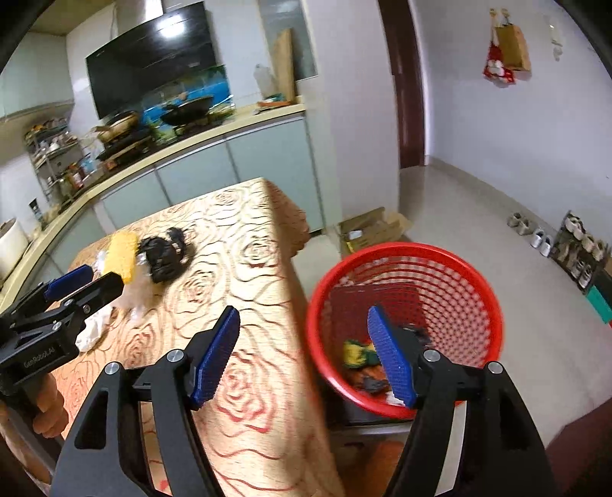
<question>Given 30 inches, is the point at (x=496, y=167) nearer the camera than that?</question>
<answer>no</answer>
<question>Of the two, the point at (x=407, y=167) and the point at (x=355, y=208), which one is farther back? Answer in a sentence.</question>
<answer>Of the pair the point at (x=407, y=167) and the point at (x=355, y=208), the one farther out is the point at (x=407, y=167).</answer>
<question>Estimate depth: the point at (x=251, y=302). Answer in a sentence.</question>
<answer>The z-distance from the camera to the point at (x=251, y=302) is 9.7 inches.</answer>
